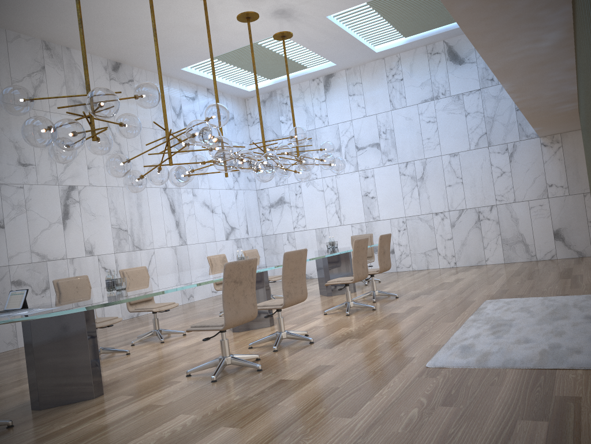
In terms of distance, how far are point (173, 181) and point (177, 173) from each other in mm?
124

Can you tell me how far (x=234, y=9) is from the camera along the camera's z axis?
8.51m

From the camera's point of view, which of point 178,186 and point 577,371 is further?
point 178,186

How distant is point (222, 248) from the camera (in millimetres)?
12274

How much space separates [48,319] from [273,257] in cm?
459

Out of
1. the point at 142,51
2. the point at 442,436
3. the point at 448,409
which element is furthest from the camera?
the point at 142,51

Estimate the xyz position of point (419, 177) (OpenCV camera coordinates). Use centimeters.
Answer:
(282, -102, 1167)

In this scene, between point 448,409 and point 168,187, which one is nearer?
point 448,409

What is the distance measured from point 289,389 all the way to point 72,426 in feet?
5.17

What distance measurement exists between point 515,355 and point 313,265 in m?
9.22

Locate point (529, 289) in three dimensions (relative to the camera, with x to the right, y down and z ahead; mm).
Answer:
(3217, 932, 7036)

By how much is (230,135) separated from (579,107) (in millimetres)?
8492

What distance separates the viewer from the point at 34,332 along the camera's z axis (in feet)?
13.8

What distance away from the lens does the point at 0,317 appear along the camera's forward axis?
3671 millimetres

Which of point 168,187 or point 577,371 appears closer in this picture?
point 577,371

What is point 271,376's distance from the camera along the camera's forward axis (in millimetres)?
4321

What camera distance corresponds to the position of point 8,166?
7933mm

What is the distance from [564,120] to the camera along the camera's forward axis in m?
8.67

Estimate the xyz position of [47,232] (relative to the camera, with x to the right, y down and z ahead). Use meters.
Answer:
(-4.05, 0.16, 8.35)

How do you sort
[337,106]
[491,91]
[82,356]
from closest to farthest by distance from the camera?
[82,356], [491,91], [337,106]

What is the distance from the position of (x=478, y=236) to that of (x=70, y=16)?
8.82 metres

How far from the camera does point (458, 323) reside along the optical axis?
5457 mm

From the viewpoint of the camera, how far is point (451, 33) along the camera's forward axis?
10907mm
